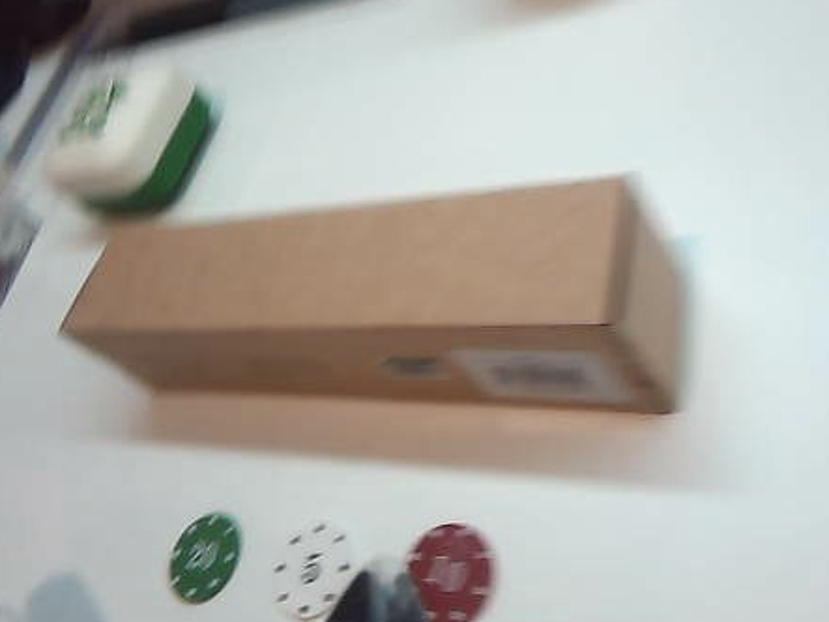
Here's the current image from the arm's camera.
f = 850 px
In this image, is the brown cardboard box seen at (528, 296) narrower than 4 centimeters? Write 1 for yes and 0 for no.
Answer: 0
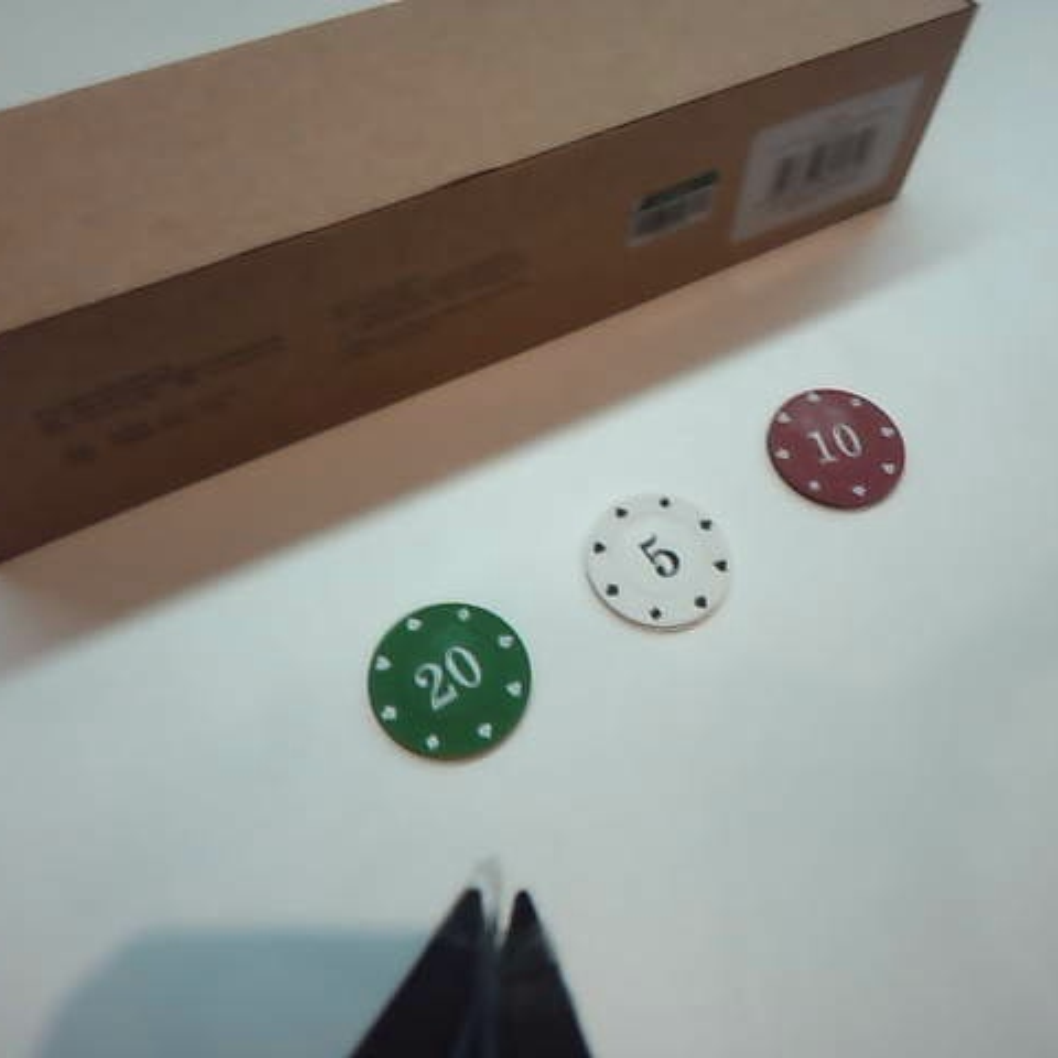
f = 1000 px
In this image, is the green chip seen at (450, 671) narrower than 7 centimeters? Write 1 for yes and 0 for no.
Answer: 1
